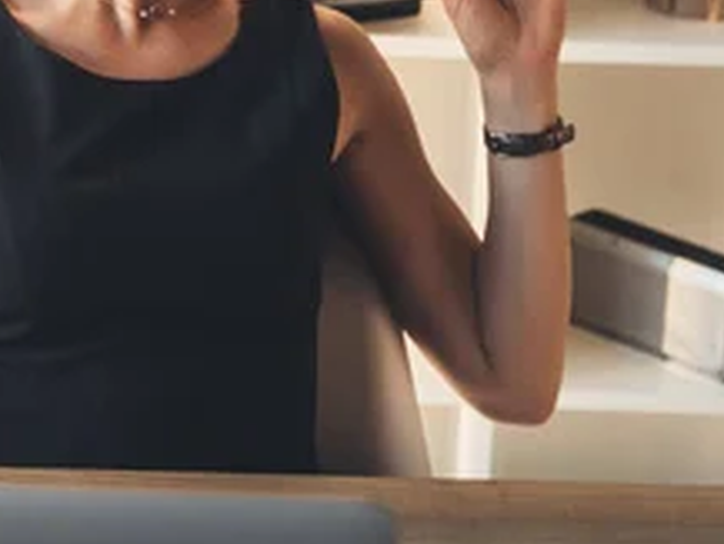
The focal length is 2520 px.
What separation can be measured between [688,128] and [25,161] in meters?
1.36

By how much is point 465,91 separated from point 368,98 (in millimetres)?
998

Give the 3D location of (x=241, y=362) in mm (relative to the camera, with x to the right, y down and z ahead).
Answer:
(-82, 62, 1725)

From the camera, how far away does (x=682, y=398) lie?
101 inches

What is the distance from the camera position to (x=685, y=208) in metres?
2.92

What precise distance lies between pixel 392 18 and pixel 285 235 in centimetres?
84

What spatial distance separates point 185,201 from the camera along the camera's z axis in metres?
1.69

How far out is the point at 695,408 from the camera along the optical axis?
2.57 metres

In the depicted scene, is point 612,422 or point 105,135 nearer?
point 105,135

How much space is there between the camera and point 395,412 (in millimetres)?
1783

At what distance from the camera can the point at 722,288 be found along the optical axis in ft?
8.39

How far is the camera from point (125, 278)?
1.70m

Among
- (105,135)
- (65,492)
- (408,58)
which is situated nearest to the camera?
(65,492)

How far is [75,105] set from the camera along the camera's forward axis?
1.69 meters

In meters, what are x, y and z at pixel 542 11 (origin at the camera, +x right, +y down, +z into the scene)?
(0.12, -0.18, 1.71)

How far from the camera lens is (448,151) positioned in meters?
2.87

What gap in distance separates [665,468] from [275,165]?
142cm

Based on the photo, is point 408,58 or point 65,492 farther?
point 408,58

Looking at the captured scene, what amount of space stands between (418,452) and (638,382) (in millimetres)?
844

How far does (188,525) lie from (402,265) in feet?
2.84

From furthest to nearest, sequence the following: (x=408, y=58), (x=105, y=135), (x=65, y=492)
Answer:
1. (x=408, y=58)
2. (x=105, y=135)
3. (x=65, y=492)

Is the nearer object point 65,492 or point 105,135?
point 65,492

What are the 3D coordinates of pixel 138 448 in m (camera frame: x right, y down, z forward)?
(-0.15, 0.12, 1.74)
